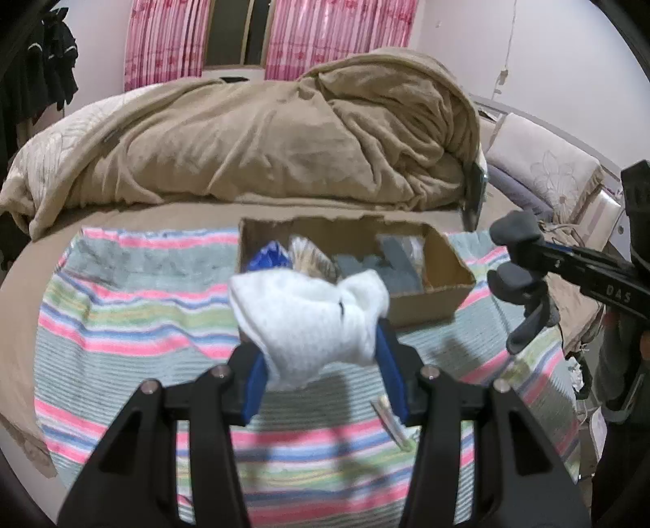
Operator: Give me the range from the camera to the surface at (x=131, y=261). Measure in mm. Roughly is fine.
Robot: Around 265 millimetres.
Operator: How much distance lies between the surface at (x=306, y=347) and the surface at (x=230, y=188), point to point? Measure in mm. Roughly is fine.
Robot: Around 420 millimetres.
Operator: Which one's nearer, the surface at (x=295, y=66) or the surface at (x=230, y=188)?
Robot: The surface at (x=230, y=188).
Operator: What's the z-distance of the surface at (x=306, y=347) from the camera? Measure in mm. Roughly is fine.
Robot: Around 99 millimetres.
